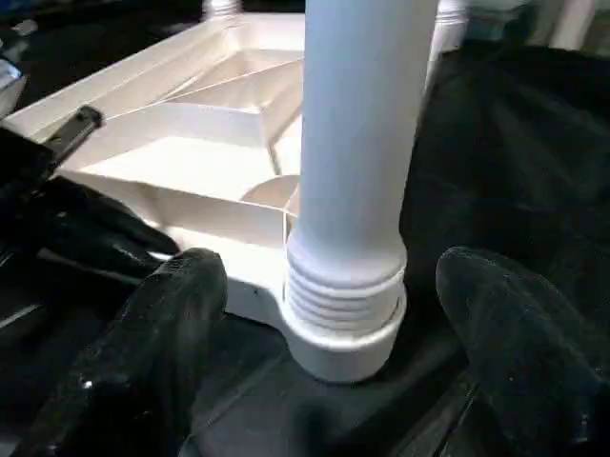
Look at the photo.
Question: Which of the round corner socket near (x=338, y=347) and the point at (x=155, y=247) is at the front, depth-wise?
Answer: round corner socket near (x=338, y=347)

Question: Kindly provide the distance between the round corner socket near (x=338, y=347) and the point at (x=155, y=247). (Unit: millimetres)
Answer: 125

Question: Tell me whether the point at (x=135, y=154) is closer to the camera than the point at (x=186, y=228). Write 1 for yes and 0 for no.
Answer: 0

